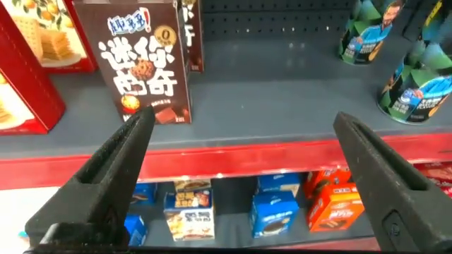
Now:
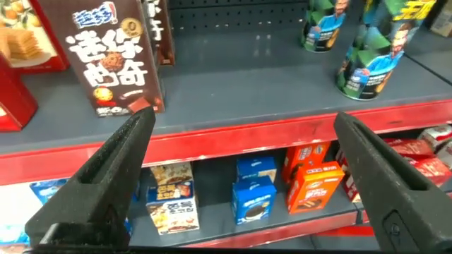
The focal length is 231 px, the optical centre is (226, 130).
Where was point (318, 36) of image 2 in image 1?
[359, 48]
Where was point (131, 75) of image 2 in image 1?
[160, 85]
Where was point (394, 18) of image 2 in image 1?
out of view
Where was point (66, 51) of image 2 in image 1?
[98, 57]
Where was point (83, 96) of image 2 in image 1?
[111, 101]
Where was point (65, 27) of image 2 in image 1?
[98, 34]
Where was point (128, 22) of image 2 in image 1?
[162, 30]
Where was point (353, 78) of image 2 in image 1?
[401, 99]
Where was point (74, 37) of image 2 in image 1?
[106, 43]
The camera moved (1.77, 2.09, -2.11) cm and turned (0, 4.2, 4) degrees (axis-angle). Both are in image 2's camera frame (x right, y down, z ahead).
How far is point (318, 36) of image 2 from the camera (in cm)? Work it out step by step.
Match in image 1: (359, 48)
Lens distortion: small
With the camera's turn undone = (359, 48) rotated by (0, -4.2, -4) degrees = (332, 43)
Disparity in x = 332 − 318 = 14 px
Pixels from centre = 332 − 226 = 106 px
Depth = (focal length × move right − pixels from centre × move ahead) ÷ disparity = (231 × 1.77 − 106 × (-2.11)) ÷ 14 = (408.87 − (-223.66)) ÷ 14 = 632.53 ÷ 14 = 45.2 cm
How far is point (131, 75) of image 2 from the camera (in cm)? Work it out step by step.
Match in image 1: (160, 85)
Lens distortion: small
With the camera's turn undone = (160, 85) rotated by (0, -4.2, -4) degrees = (138, 89)
Disparity in y = 89 − 75 = 14 px
Pixels from centre = 89 − 130 = -41 px
Depth = (focal length × move down − pixels from centre × move ahead) ÷ disparity = (231 × 2.09 − (-41) × (-2.11)) ÷ 14 = (482.79 − 86.51) ÷ 14 = 396.28 ÷ 14 = 28.3 cm
